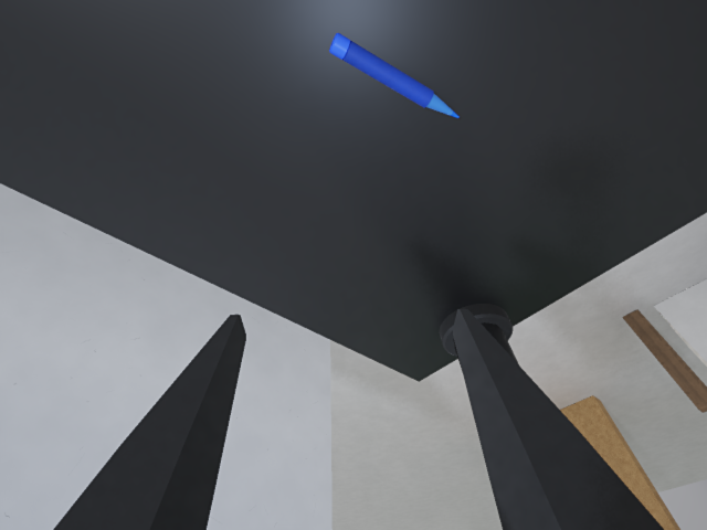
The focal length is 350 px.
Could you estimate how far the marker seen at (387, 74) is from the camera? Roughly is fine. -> Somewhere near 25 cm.
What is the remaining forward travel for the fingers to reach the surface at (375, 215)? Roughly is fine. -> 20 cm forward.
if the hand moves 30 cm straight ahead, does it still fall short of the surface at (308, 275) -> No.
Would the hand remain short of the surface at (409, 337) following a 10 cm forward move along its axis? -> Yes.
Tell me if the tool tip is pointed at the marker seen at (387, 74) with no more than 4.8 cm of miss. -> No.
